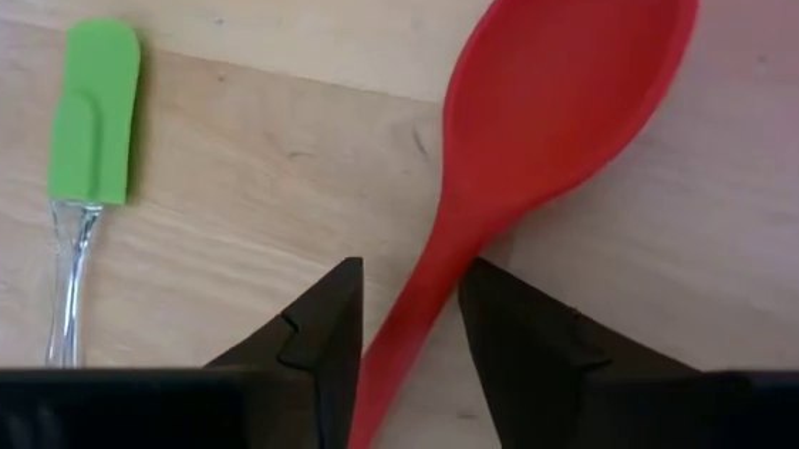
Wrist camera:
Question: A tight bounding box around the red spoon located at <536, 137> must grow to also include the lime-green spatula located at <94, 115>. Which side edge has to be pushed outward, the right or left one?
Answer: left

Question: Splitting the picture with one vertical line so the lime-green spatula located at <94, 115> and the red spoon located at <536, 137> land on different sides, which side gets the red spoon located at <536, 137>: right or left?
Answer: right

